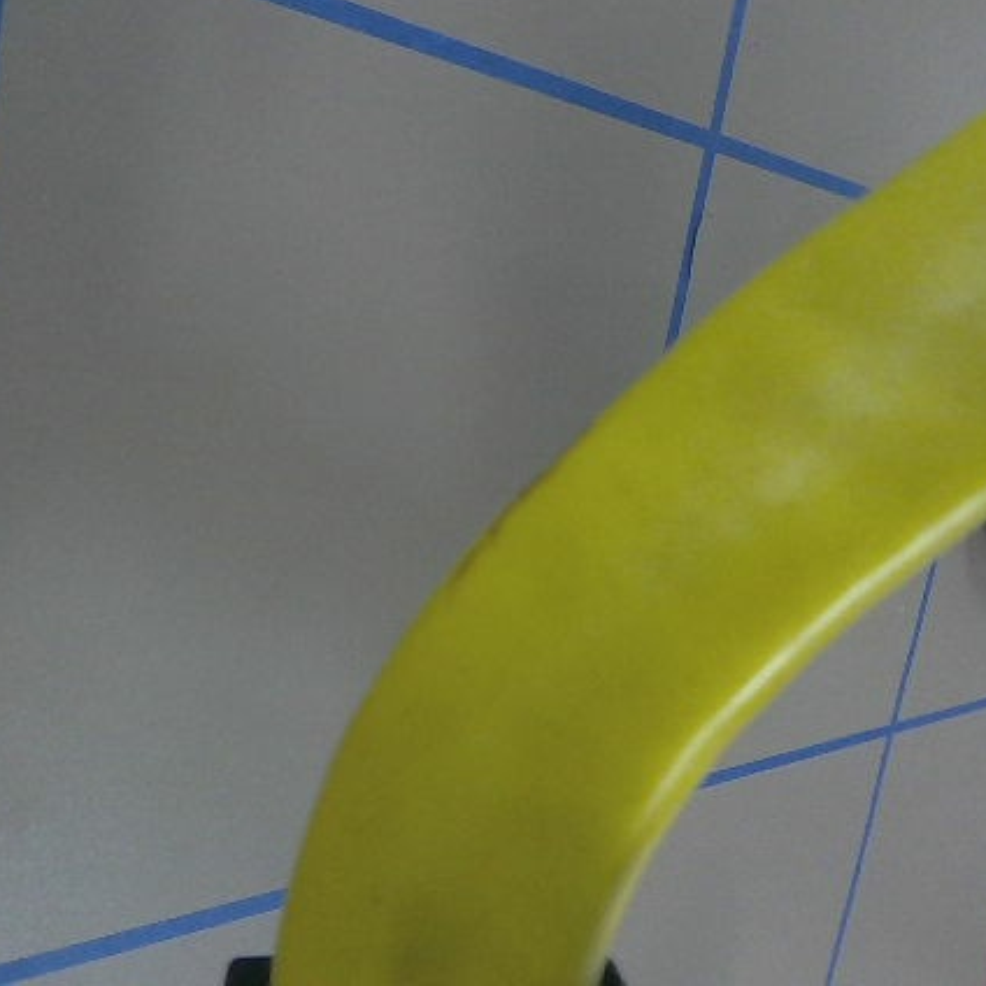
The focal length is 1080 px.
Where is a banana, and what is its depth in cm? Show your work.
Pixel: (859, 410)
Opposite edges: (586, 433), (819, 650)
Size in the image = √((819 - 586)² + (650 - 433)²) = 318 px
Actual size ≈ 2.9 cm
Distance = focal length × actual size / size in the image = 1080 × 2.9 / 318 = 9.8 cm
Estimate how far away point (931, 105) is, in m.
0.713
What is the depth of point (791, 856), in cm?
83.0
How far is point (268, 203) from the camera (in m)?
0.430
